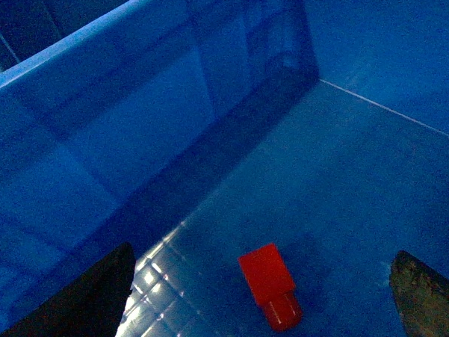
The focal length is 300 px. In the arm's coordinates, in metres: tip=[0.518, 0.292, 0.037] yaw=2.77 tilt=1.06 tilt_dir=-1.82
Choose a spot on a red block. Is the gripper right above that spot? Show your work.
Red block: at (268, 285)
Where the gripper would land: (283, 287)
Offset right in the picture ≈ -0.010 m
Offset up in the picture ≈ 0.001 m
Picture right, in the arm's axes = (cos(yaw), sin(yaw)) = (cos(2.77), sin(2.77)) = (-0.932, 0.363)
Picture up, in the arm's axes = (-sin(yaw), cos(yaw)) = (-0.363, -0.932)
Move = offset right × picture right + offset up × picture up = -0.010 × (-0.932, 0.363) + 0.001 × (-0.363, -0.932) = (0.009, -0.005) m
Target = tip + move = (0.518, 0.292) + (0.009, -0.005) = (0.527, 0.287) m
Length of the move = √(0.009² + (-0.005)²) = 0.010 m
Lined up (within 0.02 m)? 0.010 < 0.02, so yes
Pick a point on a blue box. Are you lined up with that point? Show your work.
Blue box: at (103, 150)
Where the gripper would land: (283, 287)
Offset right in the picture ≈ -0.138 m
Offset up in the picture ≈ 0.100 m
Picture right, in the arm's axes = (cos(yaw), sin(yaw)) = (cos(2.77), sin(2.77)) = (-0.932, 0.363)
Picture up, in the arm's axes = (-sin(yaw), cos(yaw)) = (-0.363, -0.932)
Move = offset right × picture right + offset up × picture up = -0.138 × (-0.932, 0.363) + 0.100 × (-0.363, -0.932) = (0.092, -0.143) m
Target = tip + move = (0.518, 0.292) + (0.092, -0.143) = (0.610, 0.149) m
Length of the move = √(0.092² + (-0.143)²) = 0.170 m
Lined up (within 0.02 m)? 0.170 ≥ 0.02, so no
